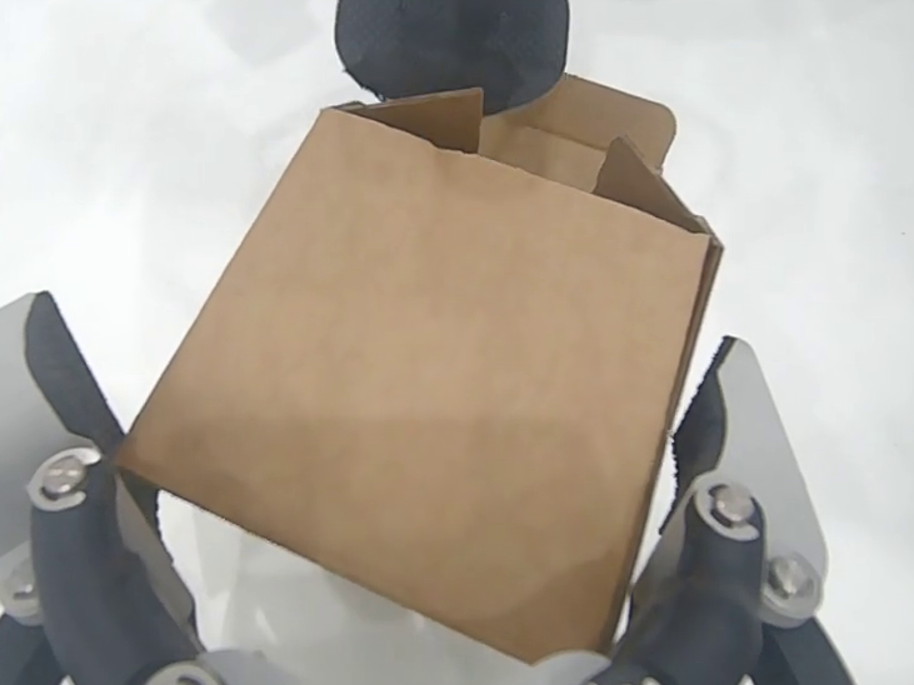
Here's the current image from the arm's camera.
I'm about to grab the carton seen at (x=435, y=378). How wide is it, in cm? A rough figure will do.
~8 centimeters

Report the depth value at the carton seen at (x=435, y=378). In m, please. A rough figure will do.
~0.10 meters

